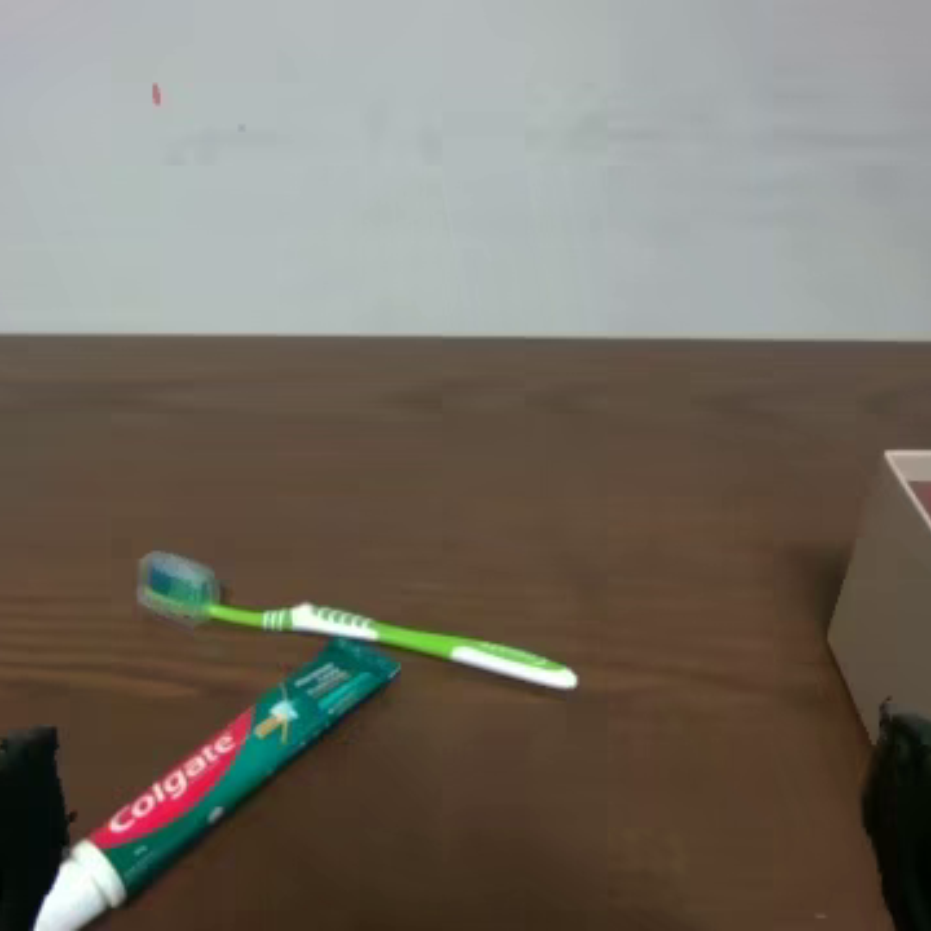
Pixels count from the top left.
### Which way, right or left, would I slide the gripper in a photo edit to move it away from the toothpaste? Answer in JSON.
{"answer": "right"}

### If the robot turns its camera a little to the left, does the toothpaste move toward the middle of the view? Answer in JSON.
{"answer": "yes"}

